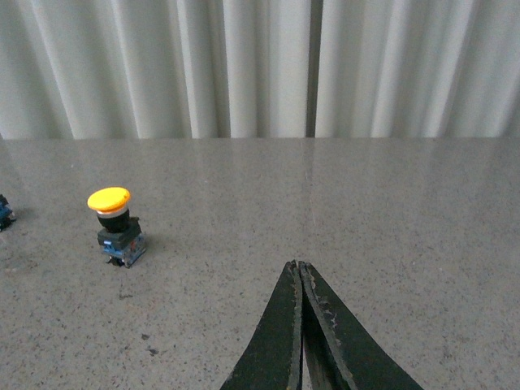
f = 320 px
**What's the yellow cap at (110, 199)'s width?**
38 mm.

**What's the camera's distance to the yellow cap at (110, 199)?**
314 mm.

